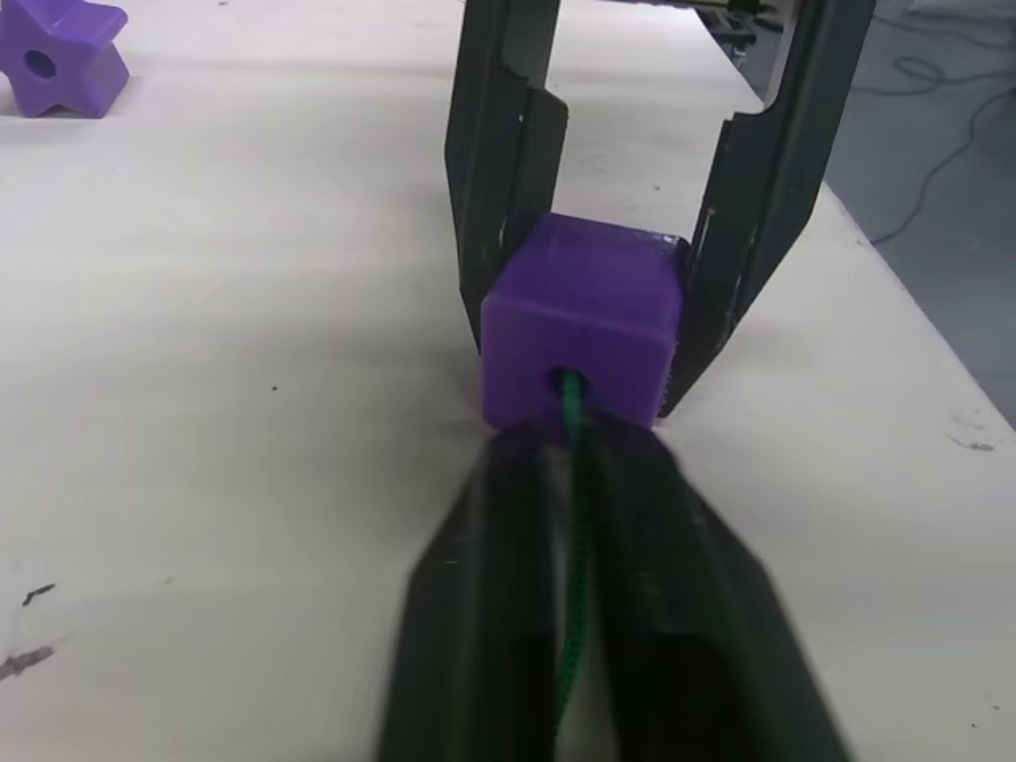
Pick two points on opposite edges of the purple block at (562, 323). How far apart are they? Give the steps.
True size ≈ 2.9 cm
Endpoints: (481, 318), (677, 331)
Size in pixels = √((677 - 481)² + (331 - 318)²) = 196 px
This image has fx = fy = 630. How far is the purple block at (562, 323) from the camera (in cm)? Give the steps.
Depth = focal length · true size / size in pixels = 630 · 2.9 / 196 = 9.3 cm
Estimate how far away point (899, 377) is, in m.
0.129
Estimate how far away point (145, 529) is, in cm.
9.6
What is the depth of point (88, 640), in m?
0.085
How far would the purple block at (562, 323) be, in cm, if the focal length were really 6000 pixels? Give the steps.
Depth = focal length · true size / size in pixels = 6000 · 2.9 / 196 = 88.8 cm
